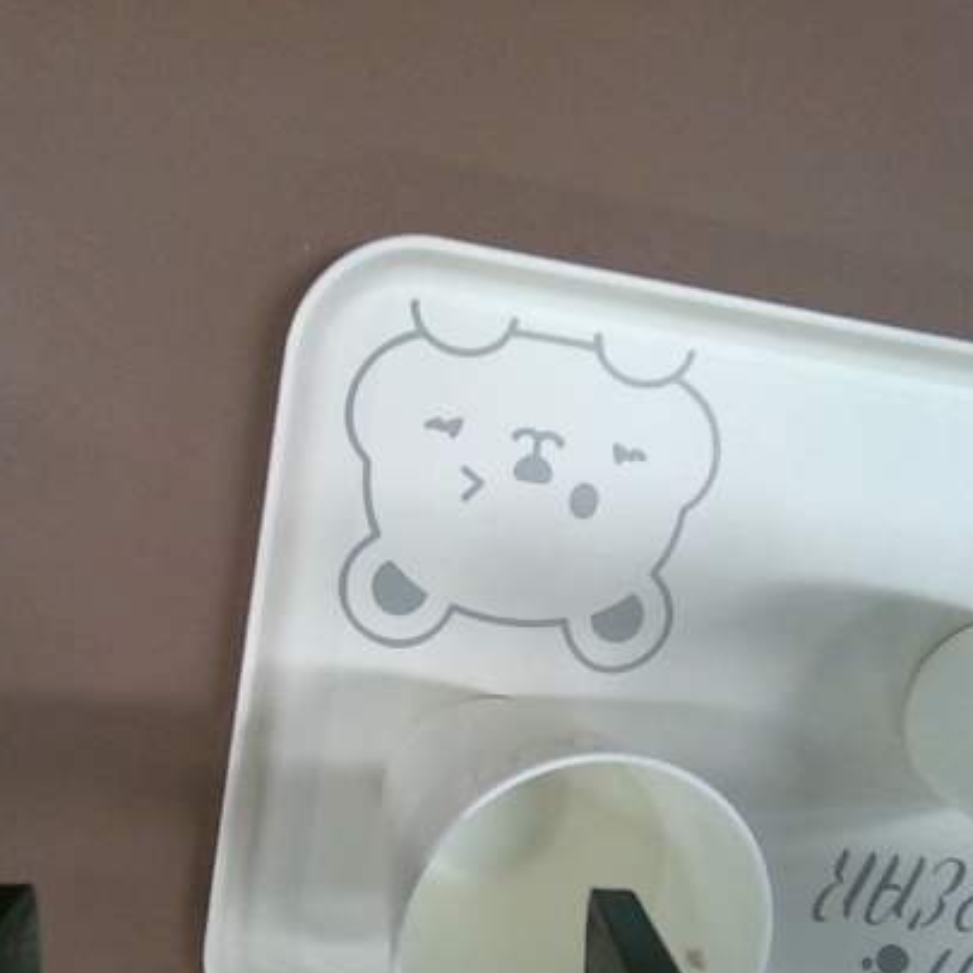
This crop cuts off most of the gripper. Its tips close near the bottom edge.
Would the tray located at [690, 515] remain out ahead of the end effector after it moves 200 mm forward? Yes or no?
no
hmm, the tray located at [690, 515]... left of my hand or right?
right
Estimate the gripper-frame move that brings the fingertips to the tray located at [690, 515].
99 mm to the right, 74 mm up, 100 mm forward
